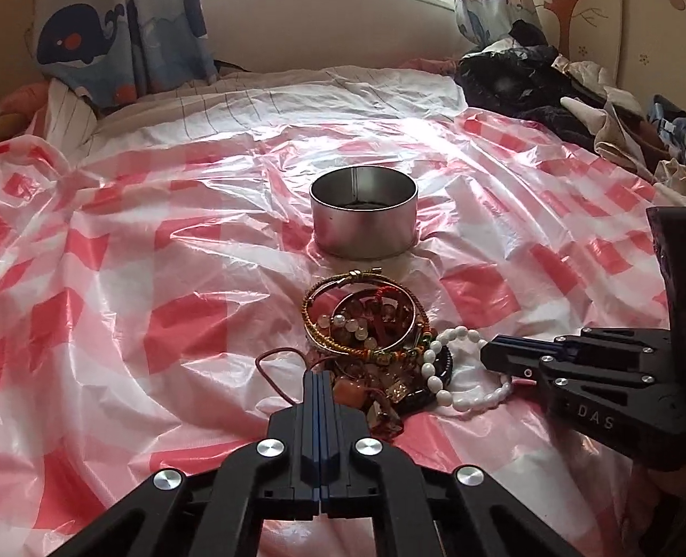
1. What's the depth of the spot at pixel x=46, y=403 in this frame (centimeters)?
about 11.7 cm
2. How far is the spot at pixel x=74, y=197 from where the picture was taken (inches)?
about 13.5 in
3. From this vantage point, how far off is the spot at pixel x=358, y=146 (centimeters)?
about 47.5 cm
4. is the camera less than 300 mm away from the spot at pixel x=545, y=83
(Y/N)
N
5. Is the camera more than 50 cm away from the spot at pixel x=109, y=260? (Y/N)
N
